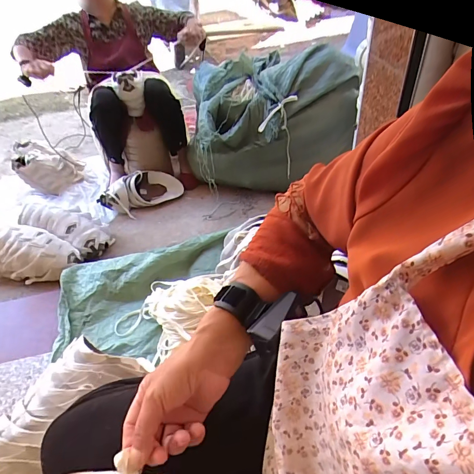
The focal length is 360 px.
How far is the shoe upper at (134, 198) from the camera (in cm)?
163.1
